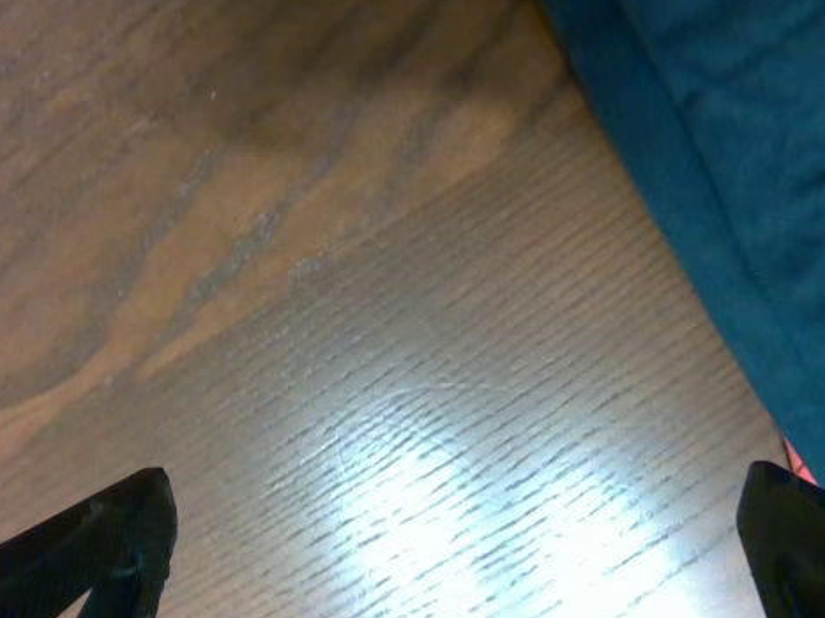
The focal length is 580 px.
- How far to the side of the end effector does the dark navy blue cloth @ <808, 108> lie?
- Right by 0.100 m
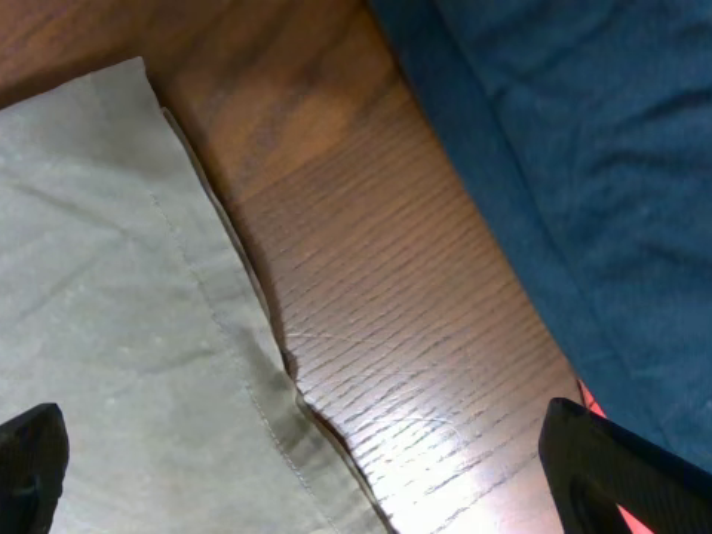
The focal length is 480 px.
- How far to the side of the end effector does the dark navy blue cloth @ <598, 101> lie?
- Right by 0.099 m
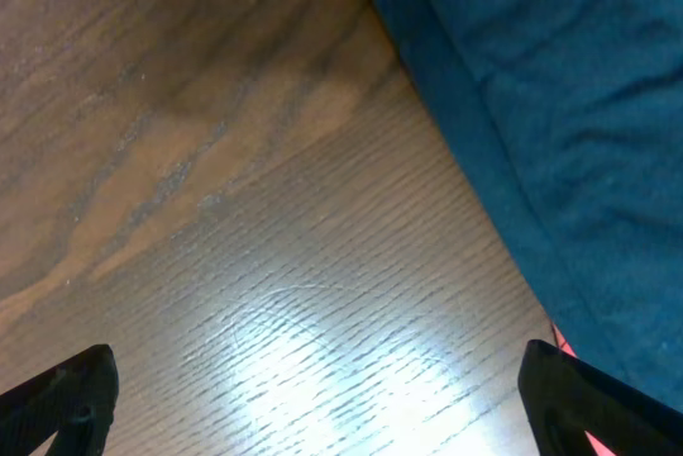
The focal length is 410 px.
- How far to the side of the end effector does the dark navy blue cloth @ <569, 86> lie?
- Right by 0.099 m
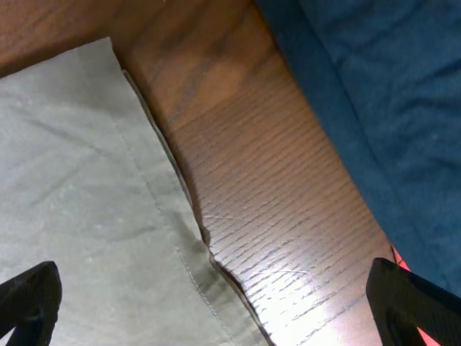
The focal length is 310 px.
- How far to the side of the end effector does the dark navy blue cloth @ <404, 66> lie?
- Right by 0.100 m
